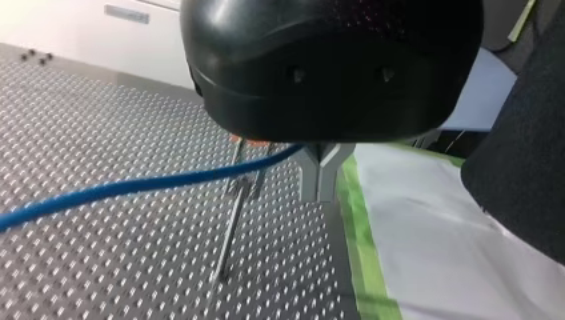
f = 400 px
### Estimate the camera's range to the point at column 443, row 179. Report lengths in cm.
Approx. 78.5 centimetres.

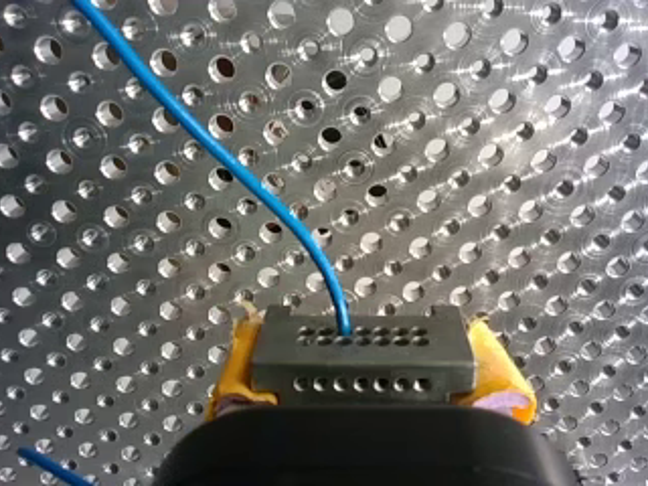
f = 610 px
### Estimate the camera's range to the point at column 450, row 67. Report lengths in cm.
Approx. 21.5 centimetres.

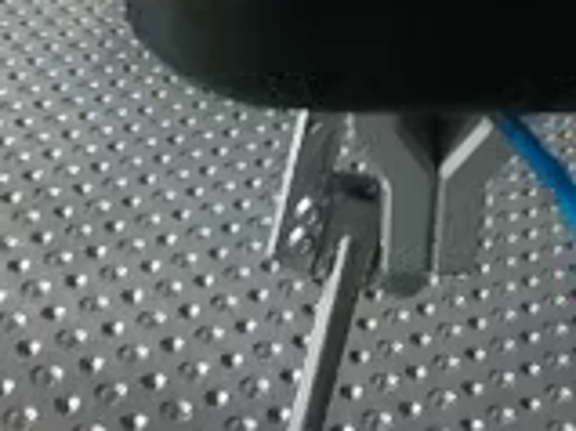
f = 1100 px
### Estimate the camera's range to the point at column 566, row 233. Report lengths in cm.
Approx. 47.7 centimetres.

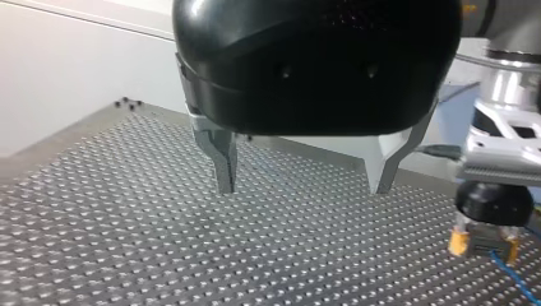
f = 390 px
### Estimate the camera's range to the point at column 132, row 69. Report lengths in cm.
Approx. 127.6 centimetres.

